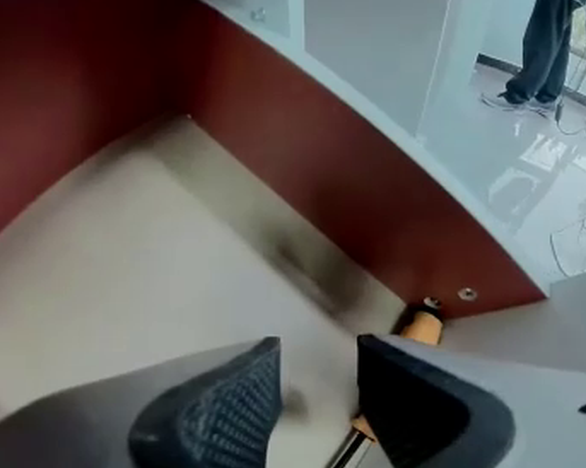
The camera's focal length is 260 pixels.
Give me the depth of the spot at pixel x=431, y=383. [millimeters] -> 62mm
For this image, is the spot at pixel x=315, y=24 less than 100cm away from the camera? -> Yes
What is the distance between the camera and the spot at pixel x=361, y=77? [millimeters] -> 593mm
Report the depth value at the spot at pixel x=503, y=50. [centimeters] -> 153.2cm
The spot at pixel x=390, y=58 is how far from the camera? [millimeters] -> 509mm
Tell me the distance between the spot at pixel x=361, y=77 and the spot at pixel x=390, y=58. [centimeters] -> 9.9cm
